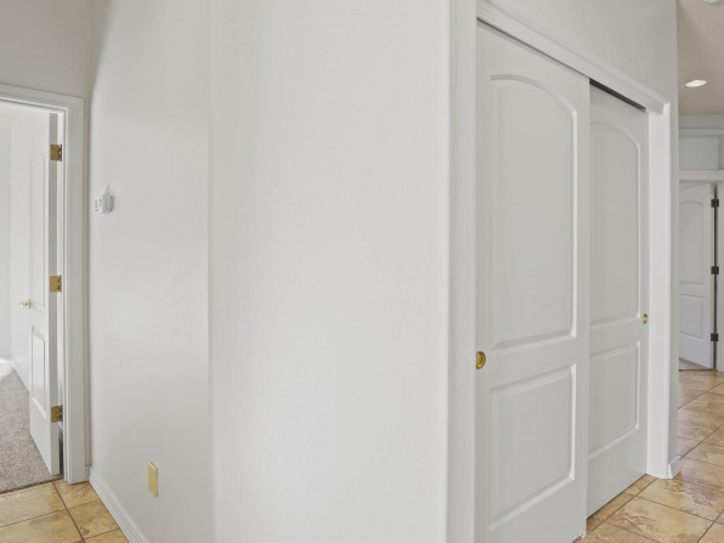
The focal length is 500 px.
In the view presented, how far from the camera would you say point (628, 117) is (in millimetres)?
2344

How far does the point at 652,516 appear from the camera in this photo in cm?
214

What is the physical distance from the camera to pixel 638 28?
7.30 feet

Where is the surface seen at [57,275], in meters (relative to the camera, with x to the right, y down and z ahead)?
(-1.57, 0.02, 2.72)

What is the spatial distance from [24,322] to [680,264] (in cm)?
637

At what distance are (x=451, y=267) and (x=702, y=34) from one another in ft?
9.75

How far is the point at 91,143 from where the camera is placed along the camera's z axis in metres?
2.64

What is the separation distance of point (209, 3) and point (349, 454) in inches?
52.9

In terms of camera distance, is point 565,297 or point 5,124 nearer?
point 565,297

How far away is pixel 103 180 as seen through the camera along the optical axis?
8.01 feet

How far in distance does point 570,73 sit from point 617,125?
542 millimetres

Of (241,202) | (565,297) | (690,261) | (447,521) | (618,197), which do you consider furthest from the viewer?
(690,261)

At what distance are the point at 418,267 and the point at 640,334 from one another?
70.2 inches

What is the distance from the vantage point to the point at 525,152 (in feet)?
5.50

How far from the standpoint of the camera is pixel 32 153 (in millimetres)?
3499

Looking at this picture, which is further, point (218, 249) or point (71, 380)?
point (71, 380)

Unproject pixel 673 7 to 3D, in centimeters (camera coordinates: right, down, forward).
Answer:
(164, -139, 254)

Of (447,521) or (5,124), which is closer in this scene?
(447,521)

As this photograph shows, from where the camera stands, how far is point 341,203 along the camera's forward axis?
131 centimetres

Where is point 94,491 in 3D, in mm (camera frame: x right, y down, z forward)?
(-1321, 1092, 2588)

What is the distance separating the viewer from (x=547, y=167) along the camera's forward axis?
176 centimetres

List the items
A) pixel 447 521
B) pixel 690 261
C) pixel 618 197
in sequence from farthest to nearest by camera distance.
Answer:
1. pixel 690 261
2. pixel 618 197
3. pixel 447 521

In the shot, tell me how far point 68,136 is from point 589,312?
2.64m
